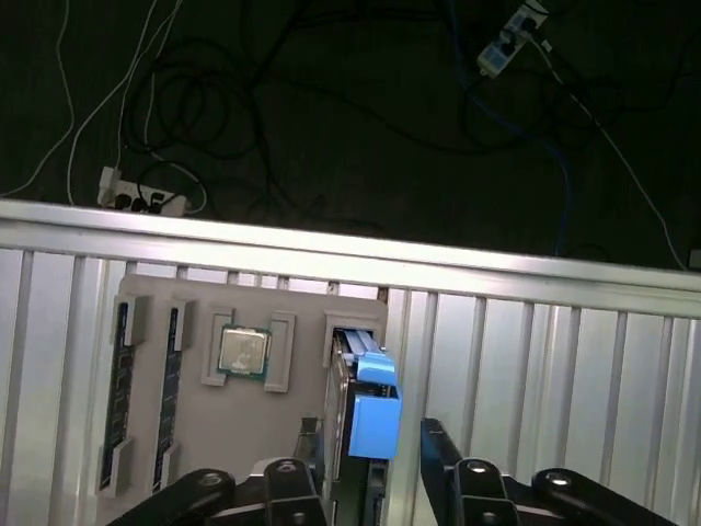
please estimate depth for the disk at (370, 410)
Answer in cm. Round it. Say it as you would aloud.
Nineteen centimetres
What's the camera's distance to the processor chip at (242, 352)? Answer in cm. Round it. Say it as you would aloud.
Thirty-two centimetres
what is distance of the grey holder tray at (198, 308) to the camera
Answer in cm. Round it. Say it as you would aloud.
Thirty-three centimetres
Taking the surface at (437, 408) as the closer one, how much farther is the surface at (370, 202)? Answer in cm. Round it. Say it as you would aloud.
Eighty-three centimetres
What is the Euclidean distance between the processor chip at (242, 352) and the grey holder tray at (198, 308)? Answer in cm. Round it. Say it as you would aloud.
Five centimetres
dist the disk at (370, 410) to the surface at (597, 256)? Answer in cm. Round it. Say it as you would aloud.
One hundred twenty-three centimetres
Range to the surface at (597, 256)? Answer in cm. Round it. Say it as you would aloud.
One hundred twenty-one centimetres
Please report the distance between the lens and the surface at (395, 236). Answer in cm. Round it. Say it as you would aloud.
One hundred eighteen centimetres
